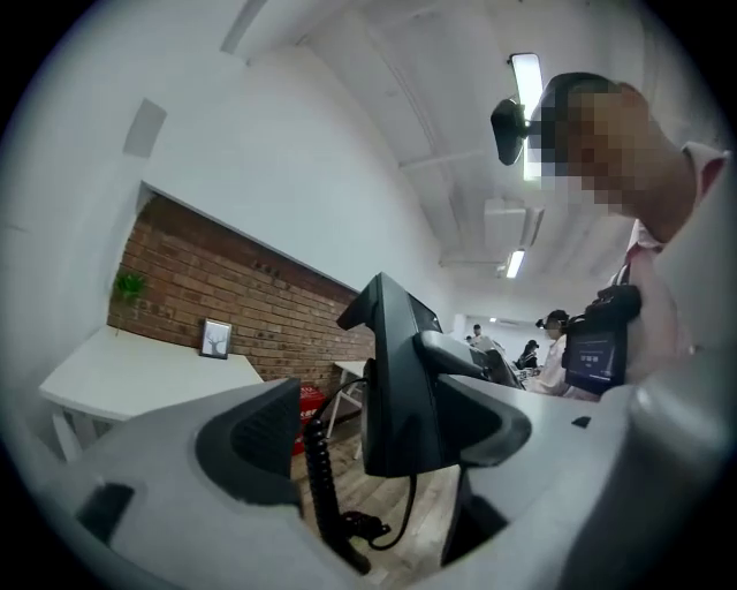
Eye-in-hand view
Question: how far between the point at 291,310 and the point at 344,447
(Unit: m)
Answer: It comes to 1.31 m.

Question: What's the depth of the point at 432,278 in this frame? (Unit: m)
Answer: That's 3.00 m.

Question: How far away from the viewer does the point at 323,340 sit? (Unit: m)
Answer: 1.40 m or so.

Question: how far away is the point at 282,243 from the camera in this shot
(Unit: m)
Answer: The camera is 0.93 m from the point at 282,243.

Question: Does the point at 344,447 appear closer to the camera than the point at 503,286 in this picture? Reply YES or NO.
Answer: YES

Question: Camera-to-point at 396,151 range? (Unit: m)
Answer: Roughly 1.73 m from the viewpoint.

